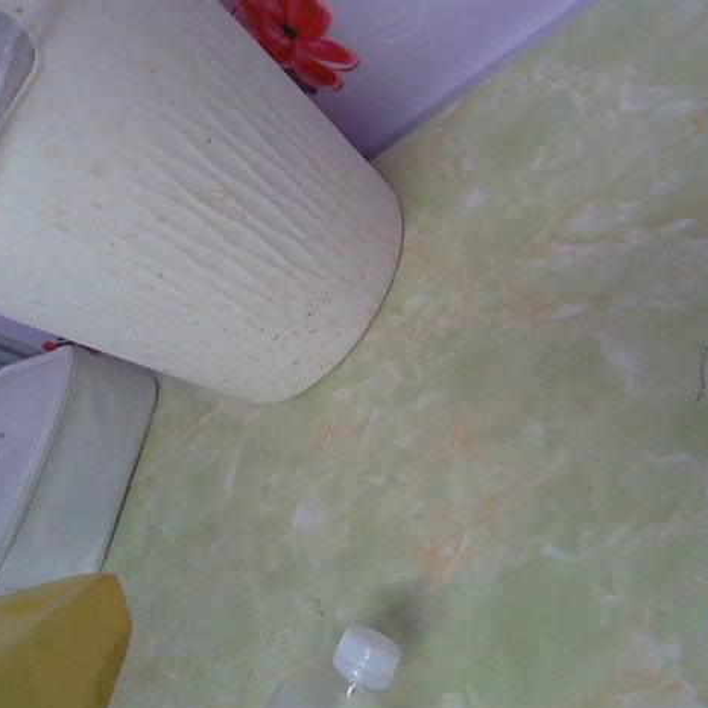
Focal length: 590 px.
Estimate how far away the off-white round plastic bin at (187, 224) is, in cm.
34.4
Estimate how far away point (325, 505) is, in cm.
38.7
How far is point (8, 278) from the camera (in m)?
0.30
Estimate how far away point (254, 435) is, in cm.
46.8
